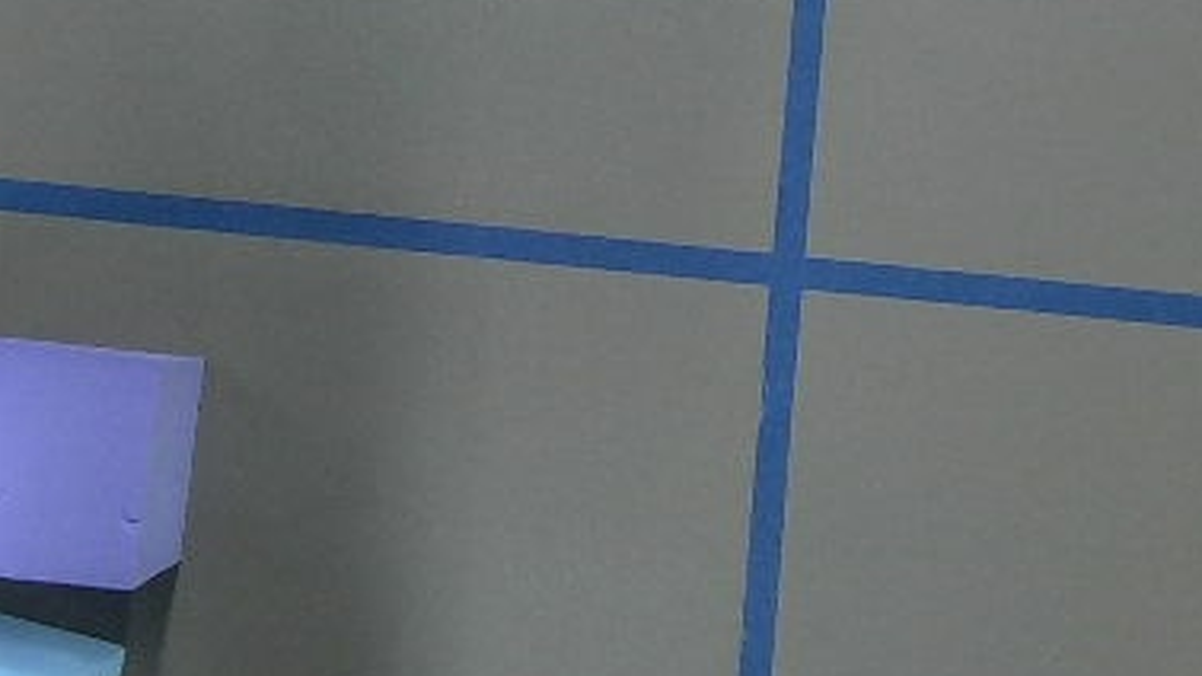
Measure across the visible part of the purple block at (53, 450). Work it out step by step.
True size ≈ 5.9 cm
Edge pixels: (39, 578), (66, 347)
Size in pixels = √((66 - 39)² + (578 - 347)²) = 233 px
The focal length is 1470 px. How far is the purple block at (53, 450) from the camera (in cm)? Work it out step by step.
Distance from the camera = focal length · true size / size in pixels = 1470 · 5.9 / 233 = 37.2 cm
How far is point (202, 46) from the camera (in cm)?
45.6
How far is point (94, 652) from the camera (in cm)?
41.4
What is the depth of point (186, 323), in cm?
44.6
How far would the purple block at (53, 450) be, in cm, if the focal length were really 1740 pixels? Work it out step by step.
Distance from the camera = focal length · true size / size in pixels = 1740 · 5.9 / 233 = 44.1 cm
